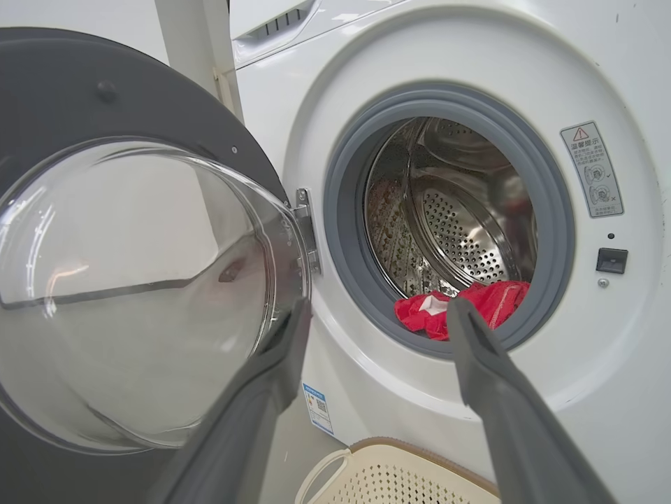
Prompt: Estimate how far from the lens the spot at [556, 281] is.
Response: 31cm, roughly.

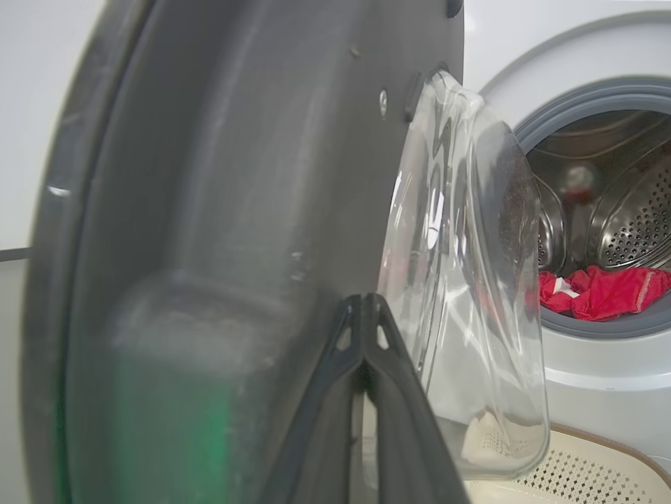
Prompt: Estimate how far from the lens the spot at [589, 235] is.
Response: 69cm, roughly.

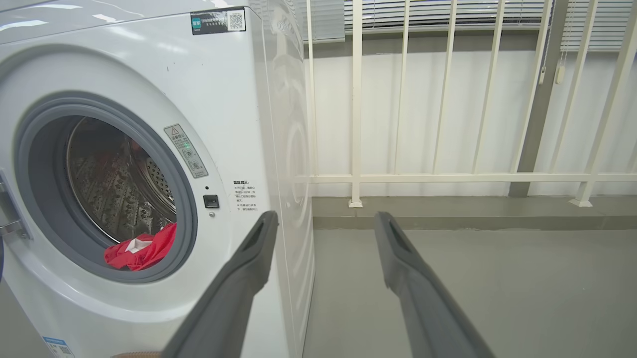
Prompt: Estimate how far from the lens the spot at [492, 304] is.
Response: 67cm, roughly.

